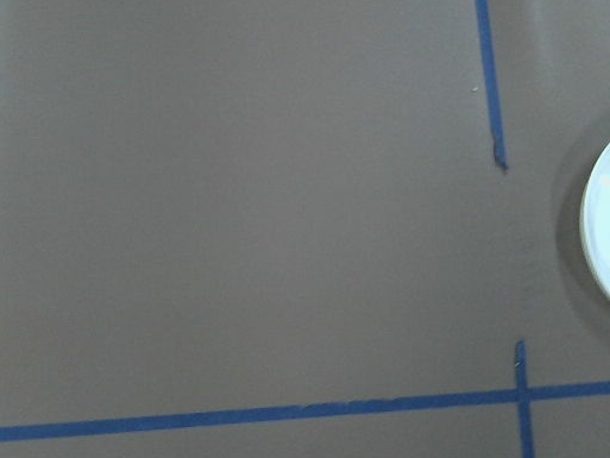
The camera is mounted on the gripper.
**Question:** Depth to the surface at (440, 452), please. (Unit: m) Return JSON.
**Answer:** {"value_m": 0.414}

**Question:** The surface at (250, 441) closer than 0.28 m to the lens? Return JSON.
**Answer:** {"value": false}

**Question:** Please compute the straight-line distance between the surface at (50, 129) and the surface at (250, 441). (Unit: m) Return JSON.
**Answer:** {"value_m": 0.290}

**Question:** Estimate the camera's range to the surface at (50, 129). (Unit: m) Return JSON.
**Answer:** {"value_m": 0.437}

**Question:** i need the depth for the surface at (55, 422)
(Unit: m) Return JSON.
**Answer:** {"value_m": 0.395}

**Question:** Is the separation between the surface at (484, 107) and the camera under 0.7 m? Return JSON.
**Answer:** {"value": true}

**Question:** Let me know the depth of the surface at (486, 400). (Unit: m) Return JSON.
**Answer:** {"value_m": 0.424}

